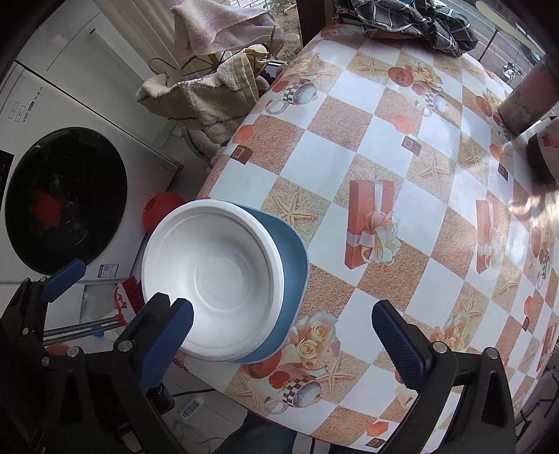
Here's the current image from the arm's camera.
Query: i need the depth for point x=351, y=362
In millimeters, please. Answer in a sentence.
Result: From the viewpoint of this photo, point x=351, y=362 is 193 millimeters away.
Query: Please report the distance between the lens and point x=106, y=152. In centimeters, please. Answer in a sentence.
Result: From the lens, point x=106, y=152 is about 46.1 centimeters away.
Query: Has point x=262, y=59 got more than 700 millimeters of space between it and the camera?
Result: No.
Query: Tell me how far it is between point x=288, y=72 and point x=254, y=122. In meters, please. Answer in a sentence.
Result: In the real scene, point x=288, y=72 and point x=254, y=122 are separated by 0.104 meters, point to point.
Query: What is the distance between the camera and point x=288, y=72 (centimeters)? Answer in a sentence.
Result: Point x=288, y=72 has a depth from the camera of 24.0 centimeters.
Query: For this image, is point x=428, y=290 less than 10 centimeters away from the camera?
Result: No.
